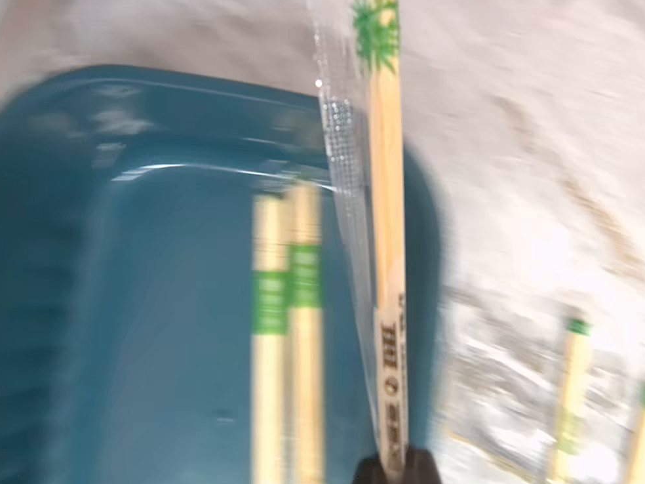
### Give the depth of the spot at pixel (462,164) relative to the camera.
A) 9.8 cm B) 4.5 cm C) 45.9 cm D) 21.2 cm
D

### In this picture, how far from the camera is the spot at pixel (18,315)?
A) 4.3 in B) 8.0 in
B

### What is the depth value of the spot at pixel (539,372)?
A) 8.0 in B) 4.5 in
A

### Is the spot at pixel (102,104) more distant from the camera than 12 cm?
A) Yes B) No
A

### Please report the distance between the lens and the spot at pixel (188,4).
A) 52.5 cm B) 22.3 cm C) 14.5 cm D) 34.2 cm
B

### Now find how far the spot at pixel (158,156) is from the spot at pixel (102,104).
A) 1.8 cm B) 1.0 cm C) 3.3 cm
C

